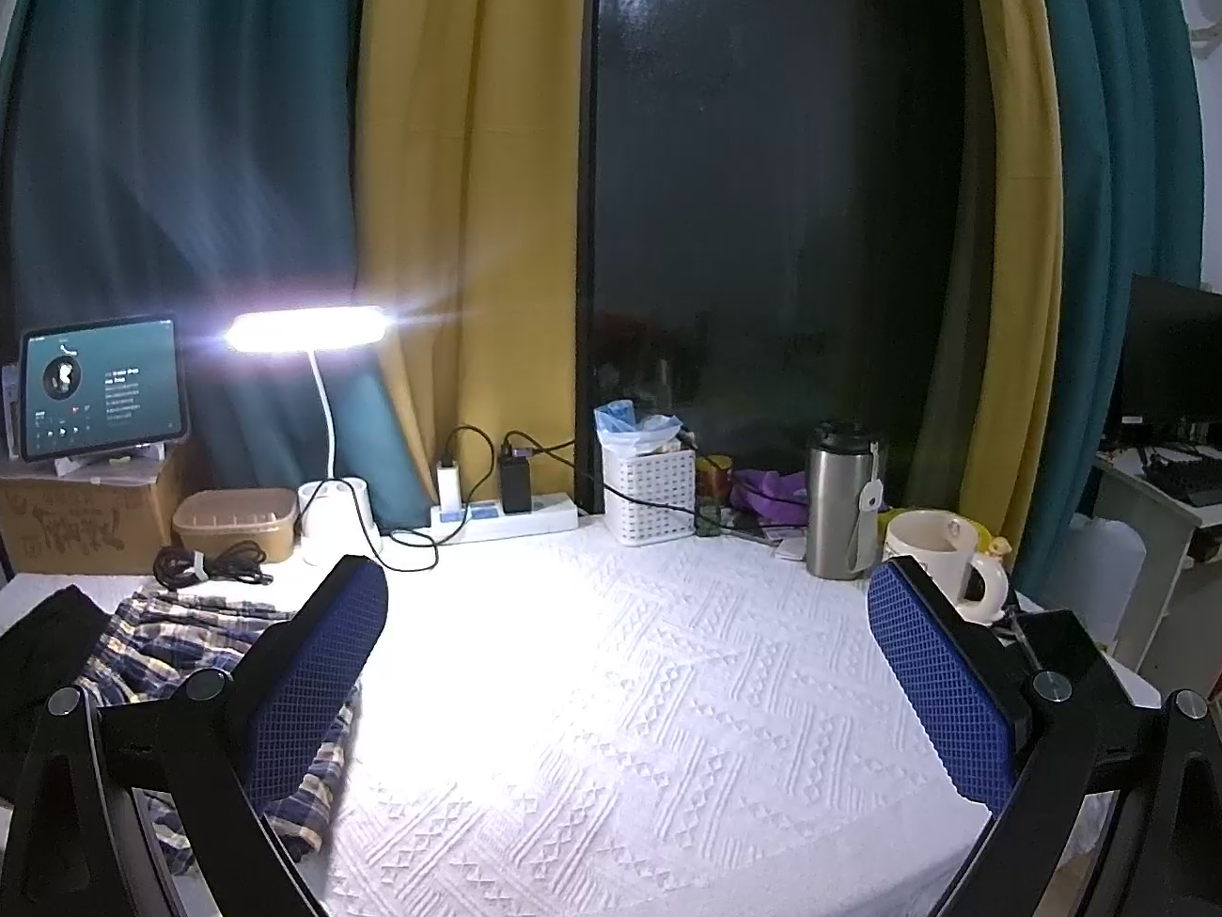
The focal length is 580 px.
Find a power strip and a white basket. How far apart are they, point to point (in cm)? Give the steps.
Power strip: at (552, 513), depth ≈ 72.2 cm
White basket: at (662, 475), depth ≈ 67.4 cm
Offset across the image ≈ 14.7 cm
Depth offset = 72.2 - 67.4 = 4.8 cm
Straight-line distance = √(offset across the image² + depth offset²) = √(14.7² + 4.8²) = 15.5 cm
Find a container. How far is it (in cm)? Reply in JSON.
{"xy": [212, 522], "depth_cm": 54.3}
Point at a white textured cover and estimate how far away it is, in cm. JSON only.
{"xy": [667, 755], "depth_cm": 35.8}
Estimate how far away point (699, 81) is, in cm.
71.6
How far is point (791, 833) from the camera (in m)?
0.28
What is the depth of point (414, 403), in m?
0.67
